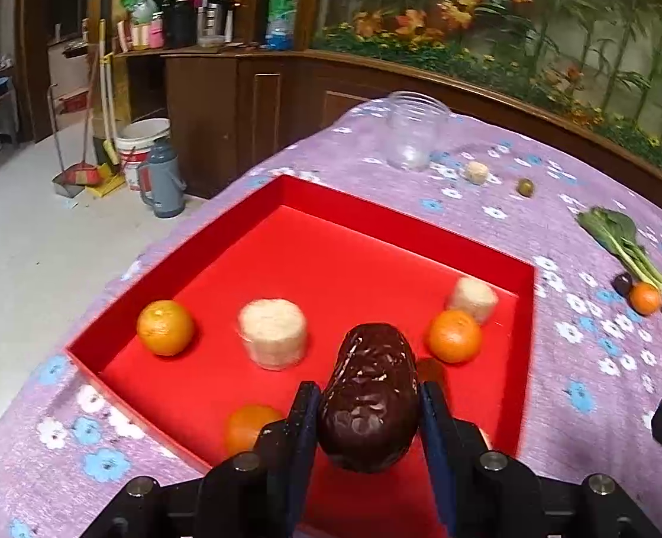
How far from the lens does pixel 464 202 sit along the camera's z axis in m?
0.390

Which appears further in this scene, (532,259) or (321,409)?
(532,259)

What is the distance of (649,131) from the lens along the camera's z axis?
951 mm

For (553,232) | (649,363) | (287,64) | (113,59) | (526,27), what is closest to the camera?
(649,363)

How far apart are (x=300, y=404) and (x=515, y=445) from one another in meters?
0.119

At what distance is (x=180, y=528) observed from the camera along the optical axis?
0.208 ft

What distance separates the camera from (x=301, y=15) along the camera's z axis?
3.911ft

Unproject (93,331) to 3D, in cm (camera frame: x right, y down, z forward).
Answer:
(-13.9, 3.2, 17.6)

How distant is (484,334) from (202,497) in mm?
226

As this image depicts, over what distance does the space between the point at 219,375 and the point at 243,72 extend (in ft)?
4.602

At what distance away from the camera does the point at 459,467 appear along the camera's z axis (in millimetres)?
72

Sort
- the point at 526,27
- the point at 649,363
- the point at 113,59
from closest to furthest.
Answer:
the point at 649,363 → the point at 526,27 → the point at 113,59

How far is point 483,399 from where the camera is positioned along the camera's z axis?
0.200 m

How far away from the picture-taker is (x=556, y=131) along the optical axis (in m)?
1.071

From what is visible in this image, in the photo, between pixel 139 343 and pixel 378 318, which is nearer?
pixel 139 343

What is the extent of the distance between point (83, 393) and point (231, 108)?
1.435m

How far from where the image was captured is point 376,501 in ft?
0.494

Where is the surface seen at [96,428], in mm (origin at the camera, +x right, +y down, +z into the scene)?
(-136, 85, 160)

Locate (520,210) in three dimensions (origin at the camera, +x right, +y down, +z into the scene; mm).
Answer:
(230, -76, 398)

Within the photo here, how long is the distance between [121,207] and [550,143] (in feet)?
6.466

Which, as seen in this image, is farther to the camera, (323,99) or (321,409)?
(323,99)

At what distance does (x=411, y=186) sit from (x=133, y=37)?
5.910 ft

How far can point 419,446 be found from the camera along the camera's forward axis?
174mm
